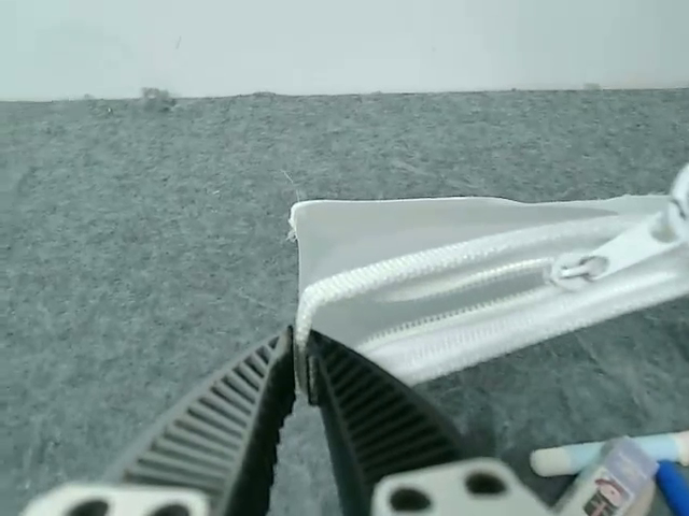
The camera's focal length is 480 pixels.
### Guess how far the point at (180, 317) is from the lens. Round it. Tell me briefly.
The point at (180, 317) is at a depth of 32 cm.

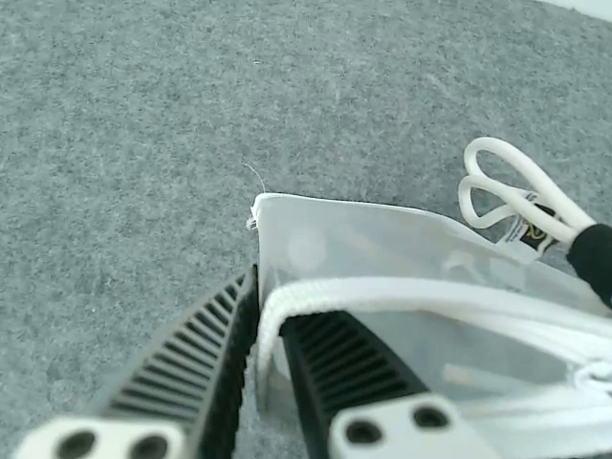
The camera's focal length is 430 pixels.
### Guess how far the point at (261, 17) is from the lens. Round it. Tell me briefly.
The point at (261, 17) is at a depth of 42 cm.

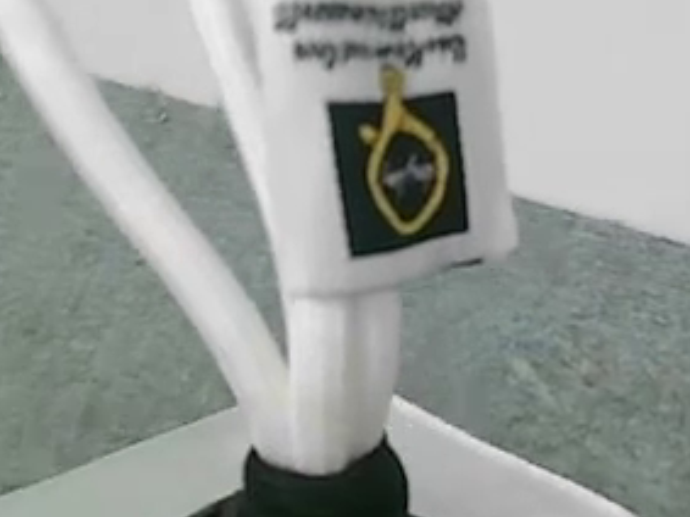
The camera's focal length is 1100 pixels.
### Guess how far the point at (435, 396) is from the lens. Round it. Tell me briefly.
The point at (435, 396) is at a depth of 48 cm.

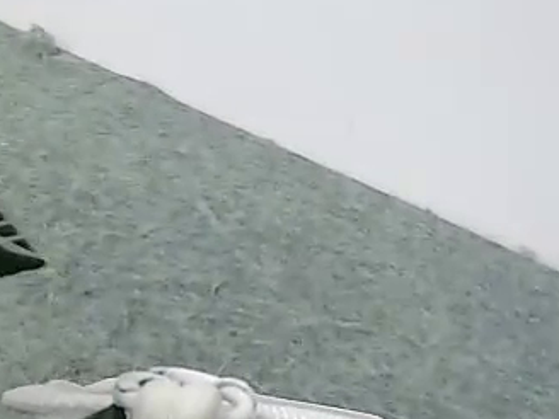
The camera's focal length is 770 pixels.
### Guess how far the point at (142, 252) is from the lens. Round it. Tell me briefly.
The point at (142, 252) is at a depth of 41 cm.

